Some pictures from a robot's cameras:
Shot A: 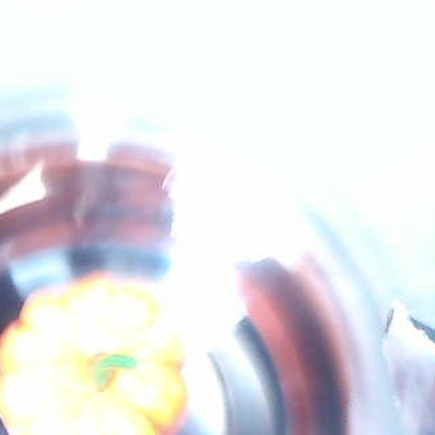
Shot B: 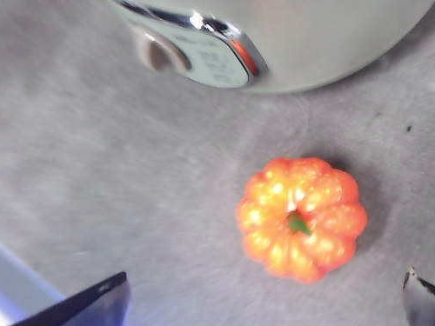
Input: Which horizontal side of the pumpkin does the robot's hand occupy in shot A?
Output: right
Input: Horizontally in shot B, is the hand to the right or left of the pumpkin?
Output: left
